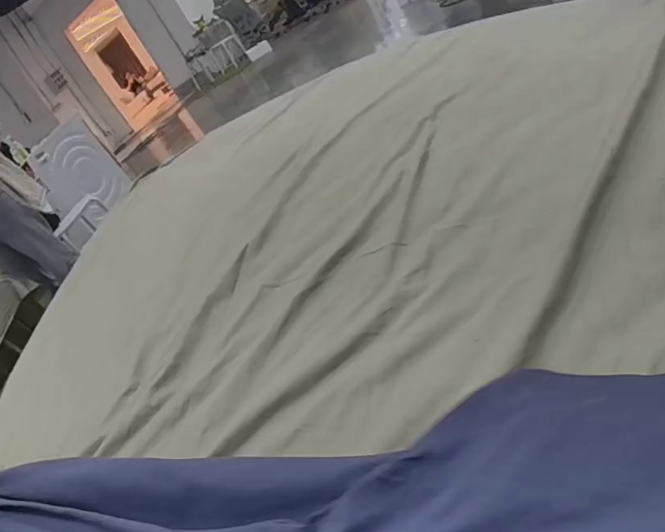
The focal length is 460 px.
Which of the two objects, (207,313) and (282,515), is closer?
(282,515)

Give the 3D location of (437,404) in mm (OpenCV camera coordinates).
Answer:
(63, 85, 271)

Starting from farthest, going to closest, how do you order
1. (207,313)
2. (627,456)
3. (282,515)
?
(207,313)
(282,515)
(627,456)

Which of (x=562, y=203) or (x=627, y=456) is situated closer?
(x=627, y=456)

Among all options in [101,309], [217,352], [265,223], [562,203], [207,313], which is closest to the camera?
[562,203]

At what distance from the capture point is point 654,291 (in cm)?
24.3

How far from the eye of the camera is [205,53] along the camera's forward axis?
631.9 cm

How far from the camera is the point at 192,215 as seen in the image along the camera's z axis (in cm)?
80.3

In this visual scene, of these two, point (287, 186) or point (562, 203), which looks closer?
point (562, 203)

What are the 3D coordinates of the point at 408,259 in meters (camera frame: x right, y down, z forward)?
(0.064, -0.006, 0.391)

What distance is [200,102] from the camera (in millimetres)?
5740

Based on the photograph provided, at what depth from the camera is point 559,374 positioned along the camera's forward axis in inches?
9.00

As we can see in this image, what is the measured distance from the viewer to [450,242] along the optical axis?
1.246 ft

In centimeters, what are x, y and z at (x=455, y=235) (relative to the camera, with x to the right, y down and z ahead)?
(10.1, -2.7, 38.2)

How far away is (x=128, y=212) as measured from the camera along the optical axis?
117.9cm

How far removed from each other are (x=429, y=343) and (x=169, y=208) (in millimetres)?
762

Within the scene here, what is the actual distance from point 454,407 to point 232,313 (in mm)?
289

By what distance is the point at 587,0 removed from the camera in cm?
80.2

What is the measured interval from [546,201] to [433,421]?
0.213 metres

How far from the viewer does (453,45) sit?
838 millimetres

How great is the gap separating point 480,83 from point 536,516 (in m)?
0.600

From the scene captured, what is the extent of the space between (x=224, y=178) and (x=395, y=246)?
533 millimetres
